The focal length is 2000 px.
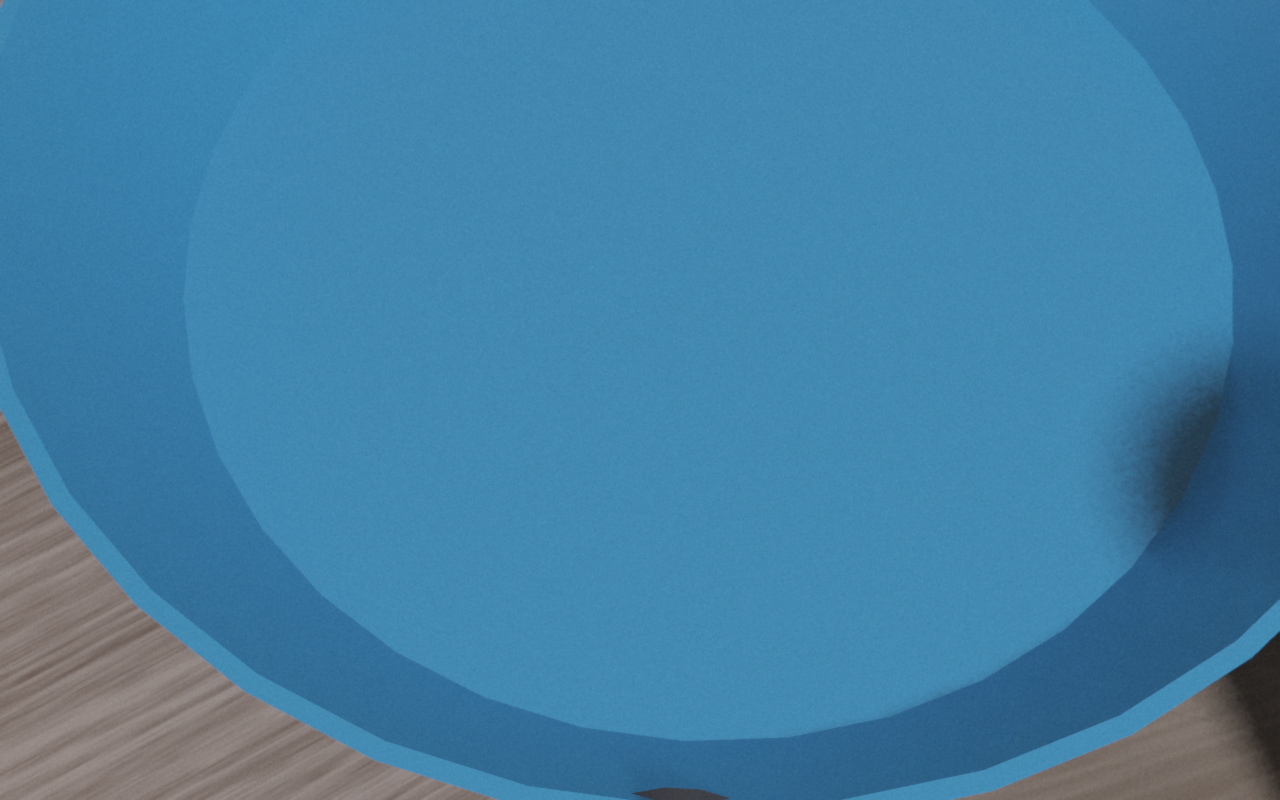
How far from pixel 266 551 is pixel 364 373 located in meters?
0.038

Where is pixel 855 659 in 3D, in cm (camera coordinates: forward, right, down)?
(31.8, 3.4, 4.1)

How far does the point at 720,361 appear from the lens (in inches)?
13.60

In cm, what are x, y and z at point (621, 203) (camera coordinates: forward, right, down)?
(36.2, -0.3, -3.6)

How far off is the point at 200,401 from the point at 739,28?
0.124 metres

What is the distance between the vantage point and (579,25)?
382mm

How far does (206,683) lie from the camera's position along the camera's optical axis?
1.059ft

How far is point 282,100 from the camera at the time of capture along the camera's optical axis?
1.227ft

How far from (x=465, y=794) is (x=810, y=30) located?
160 millimetres

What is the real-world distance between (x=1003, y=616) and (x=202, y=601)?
12.6 centimetres

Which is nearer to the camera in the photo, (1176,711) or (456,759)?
(456,759)

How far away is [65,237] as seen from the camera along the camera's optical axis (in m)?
0.329

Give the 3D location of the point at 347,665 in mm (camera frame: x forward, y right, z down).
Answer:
(298, -44, 40)

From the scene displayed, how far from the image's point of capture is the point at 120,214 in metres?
0.344

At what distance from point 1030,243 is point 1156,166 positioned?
3.0 centimetres

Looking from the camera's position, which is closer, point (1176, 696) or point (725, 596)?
point (1176, 696)

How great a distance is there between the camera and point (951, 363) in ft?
1.131

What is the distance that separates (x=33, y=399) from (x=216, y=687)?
0.057 metres

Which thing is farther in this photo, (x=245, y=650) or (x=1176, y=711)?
(x=1176, y=711)

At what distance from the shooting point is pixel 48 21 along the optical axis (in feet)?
1.108

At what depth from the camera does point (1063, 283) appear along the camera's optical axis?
35.3 centimetres
